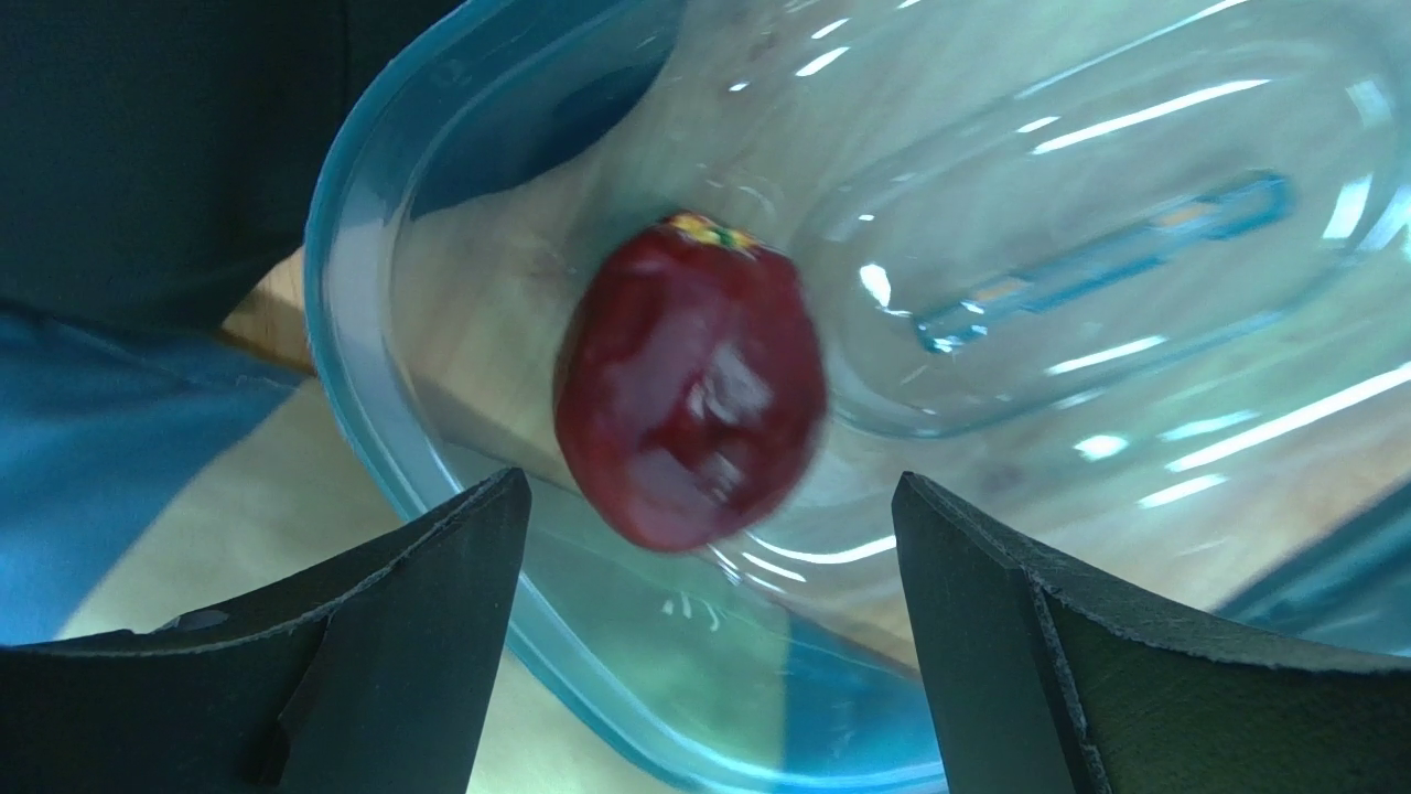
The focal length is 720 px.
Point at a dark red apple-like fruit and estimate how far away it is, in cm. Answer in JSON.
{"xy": [689, 384], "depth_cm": 19.1}
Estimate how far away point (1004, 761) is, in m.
0.094
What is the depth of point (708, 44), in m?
0.191
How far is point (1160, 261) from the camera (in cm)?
21.6
